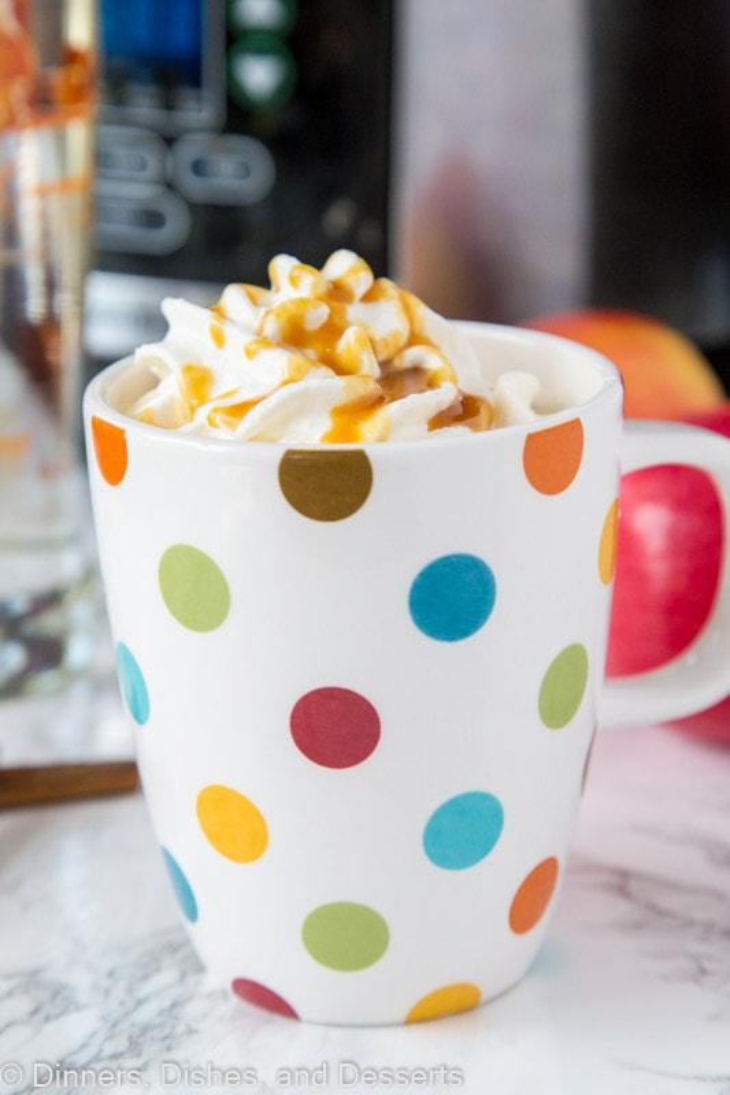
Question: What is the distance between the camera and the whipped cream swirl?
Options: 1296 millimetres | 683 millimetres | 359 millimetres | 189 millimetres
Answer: 359 millimetres

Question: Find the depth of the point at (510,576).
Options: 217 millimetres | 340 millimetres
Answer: 340 millimetres

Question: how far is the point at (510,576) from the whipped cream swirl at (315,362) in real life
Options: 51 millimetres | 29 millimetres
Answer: 51 millimetres

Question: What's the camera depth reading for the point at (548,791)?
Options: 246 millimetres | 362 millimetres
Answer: 362 millimetres

